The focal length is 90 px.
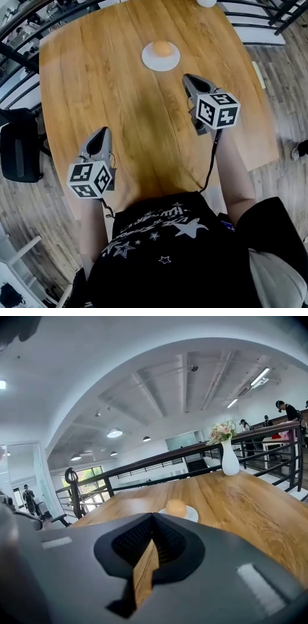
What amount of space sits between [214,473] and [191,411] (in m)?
6.325

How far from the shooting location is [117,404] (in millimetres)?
3160

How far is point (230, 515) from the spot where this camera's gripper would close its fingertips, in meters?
0.268

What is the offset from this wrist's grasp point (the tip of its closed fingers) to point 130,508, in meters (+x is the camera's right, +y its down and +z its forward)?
(-0.116, 0.152, 0.347)

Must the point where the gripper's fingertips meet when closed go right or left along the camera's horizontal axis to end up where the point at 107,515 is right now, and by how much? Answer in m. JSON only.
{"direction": "left", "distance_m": 0.243}

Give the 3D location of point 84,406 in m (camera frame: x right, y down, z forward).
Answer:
(-1.154, -1.044, 1.103)

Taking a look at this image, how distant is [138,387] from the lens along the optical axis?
2.610 meters

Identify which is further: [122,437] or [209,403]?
[122,437]

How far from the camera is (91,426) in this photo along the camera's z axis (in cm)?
374.6

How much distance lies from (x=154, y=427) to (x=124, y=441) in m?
2.596

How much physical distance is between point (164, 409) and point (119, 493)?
18.322 feet

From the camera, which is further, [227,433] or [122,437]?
[122,437]

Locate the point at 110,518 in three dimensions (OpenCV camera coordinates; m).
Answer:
(-0.209, 0.238, 0.386)

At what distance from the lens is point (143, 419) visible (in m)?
5.333

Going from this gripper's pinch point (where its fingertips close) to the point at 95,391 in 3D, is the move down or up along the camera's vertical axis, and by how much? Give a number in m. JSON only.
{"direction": "up", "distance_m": 1.166}

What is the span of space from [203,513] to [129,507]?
37.3 centimetres

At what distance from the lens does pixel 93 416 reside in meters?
3.205

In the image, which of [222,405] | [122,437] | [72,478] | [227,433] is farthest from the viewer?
[122,437]

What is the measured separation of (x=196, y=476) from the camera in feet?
2.061

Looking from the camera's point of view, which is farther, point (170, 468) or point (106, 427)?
point (170, 468)

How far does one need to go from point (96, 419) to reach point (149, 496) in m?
4.703

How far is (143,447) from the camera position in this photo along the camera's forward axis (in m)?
6.707

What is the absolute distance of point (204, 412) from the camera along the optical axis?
16.387 feet

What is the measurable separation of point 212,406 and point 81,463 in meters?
9.244

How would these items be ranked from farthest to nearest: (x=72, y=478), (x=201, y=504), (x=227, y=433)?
1. (x=72, y=478)
2. (x=227, y=433)
3. (x=201, y=504)

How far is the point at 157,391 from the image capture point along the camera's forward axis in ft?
10.121

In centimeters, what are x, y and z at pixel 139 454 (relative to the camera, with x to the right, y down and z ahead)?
(-110.3, -115.1, 670.3)
